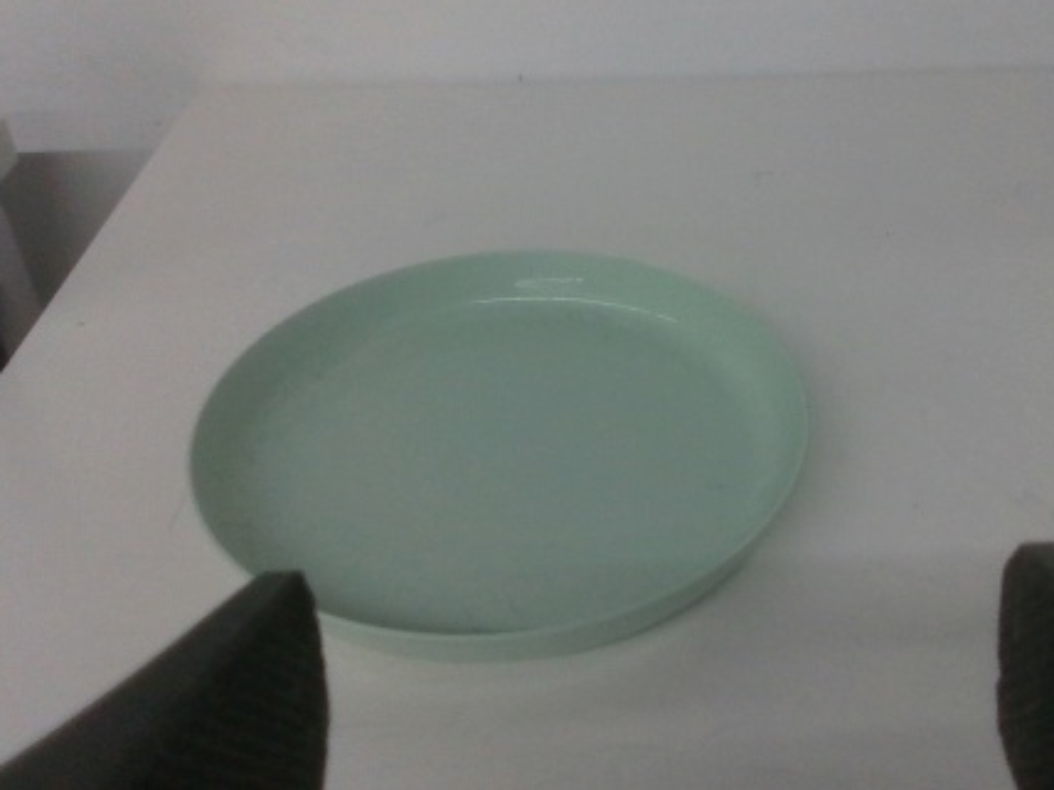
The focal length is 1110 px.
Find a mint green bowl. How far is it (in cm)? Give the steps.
Position in the image: (503, 444)
Opposite edges: (190, 455), (804, 455)
Span in the image = 804 - 190 = 614 px
True span ≈ 17.6 cm
Distance from the camera = focal length × true span / span in the image = 1110 × 17.6 / 614 = 31.8 cm
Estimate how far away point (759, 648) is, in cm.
27.7
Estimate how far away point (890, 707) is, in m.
0.262
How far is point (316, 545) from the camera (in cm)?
31.0
